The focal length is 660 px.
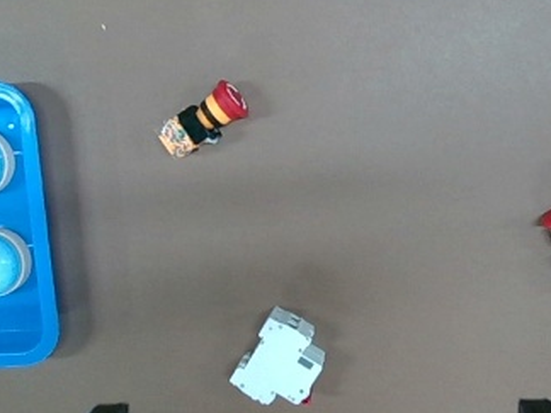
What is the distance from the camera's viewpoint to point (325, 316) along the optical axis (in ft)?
2.06

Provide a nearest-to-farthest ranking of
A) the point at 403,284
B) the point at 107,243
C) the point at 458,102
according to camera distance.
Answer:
the point at 458,102 → the point at 403,284 → the point at 107,243

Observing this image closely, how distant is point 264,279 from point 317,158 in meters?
0.13

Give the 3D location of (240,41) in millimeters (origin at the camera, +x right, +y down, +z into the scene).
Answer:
(-30, -149, 598)

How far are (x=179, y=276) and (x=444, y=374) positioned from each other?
0.27 metres

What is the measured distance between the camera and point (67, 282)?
26.26 inches

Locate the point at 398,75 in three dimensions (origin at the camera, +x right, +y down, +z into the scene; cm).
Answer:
(11.1, -11.8, 57.9)

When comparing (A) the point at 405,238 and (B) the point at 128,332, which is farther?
(B) the point at 128,332

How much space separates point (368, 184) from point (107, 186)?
0.800 ft

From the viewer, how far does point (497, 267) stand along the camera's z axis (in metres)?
0.59

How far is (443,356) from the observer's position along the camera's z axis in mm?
616

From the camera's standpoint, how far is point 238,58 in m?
0.60

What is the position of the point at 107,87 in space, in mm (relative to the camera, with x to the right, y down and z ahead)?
(-152, -110, 626)

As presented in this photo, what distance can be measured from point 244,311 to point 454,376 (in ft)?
0.69

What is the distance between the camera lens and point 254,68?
0.60m

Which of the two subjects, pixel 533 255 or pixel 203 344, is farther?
pixel 203 344

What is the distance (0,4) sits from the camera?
630 mm

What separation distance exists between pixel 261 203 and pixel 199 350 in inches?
6.22

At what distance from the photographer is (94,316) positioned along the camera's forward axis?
2.193 feet

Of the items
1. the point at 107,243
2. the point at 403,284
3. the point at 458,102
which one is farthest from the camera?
the point at 107,243

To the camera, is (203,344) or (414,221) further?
(203,344)

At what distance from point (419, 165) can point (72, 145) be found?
0.32 m

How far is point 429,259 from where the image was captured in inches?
23.71
